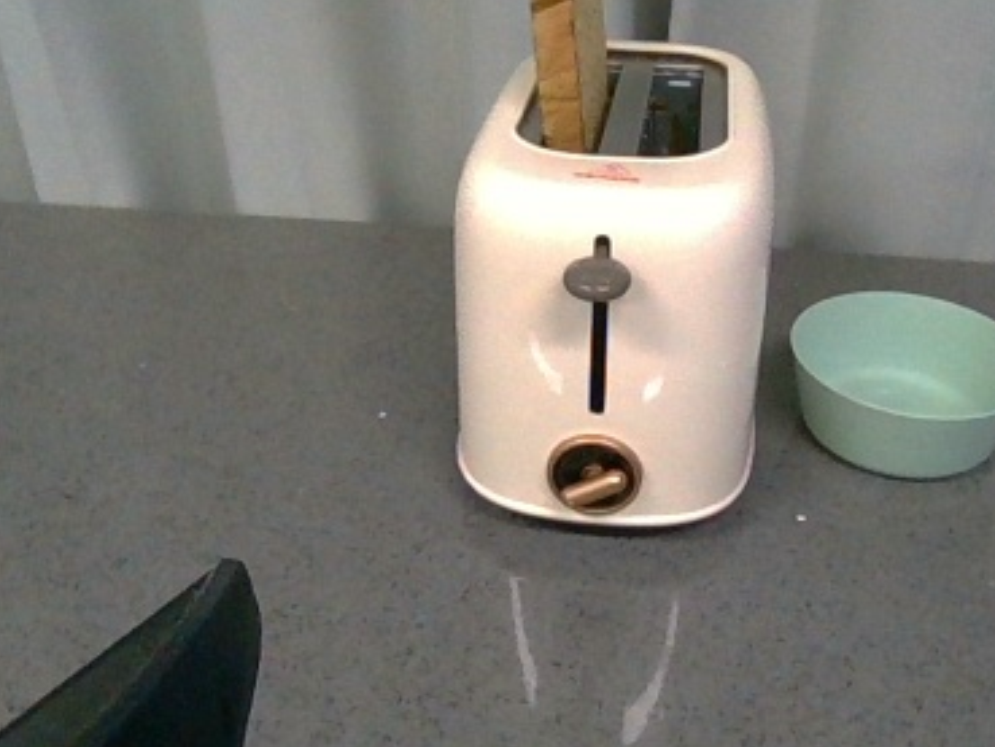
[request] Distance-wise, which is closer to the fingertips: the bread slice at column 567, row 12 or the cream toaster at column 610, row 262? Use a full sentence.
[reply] Looking at the bread slice at column 567, row 12 and the cream toaster at column 610, row 262, the one closer to the robot's fingers is the cream toaster.
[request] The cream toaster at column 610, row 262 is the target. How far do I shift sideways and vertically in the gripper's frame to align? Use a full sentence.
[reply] In the end effector's frame, pointing the fingers straight at the cream toaster at column 610, row 262 calls for a shift of 0.002 m to the right and 0.086 m down.
